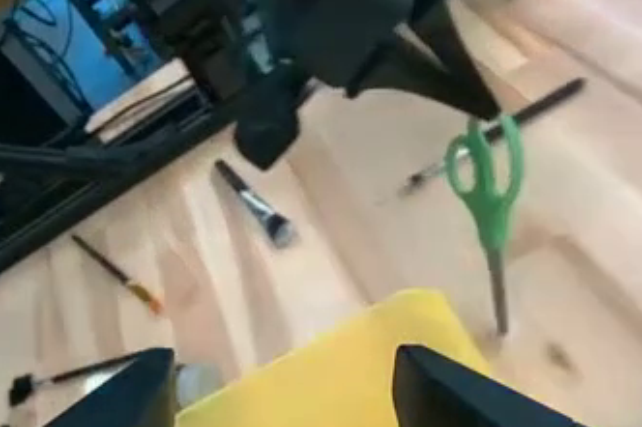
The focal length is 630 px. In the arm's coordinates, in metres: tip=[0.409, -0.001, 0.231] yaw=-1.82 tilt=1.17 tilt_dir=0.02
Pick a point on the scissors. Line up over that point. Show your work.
Scissors: pixel (488, 201)
Going straight down, the gripper lands: below the picture
Gap right in the picture ≈ 0.036 m
Gap up in the picture ≈ 0.193 m
Picture right, in the arm's axes = (cos(yaw), sin(yaw)) = (cos(-1.82), sin(-1.82)) = (-0.247, -0.969)
Picture up, in the arm's axes = (-sin(yaw), cos(yaw)) = (0.969, -0.247)
Move = gap right · picture right + gap up · picture up = 0.036 · (-0.247, -0.969) + 0.193 · (0.969, -0.247) = (0.178, -0.083) m
New position = tip + move = (0.409, -0.001) + (0.178, -0.083) = (0.587, -0.084) m
Distance to move = √(0.178² + (-0.083)²) = 0.196 m
Lined up to begin with (within 0.02 m)? 0.196 ≥ 0.02, so no
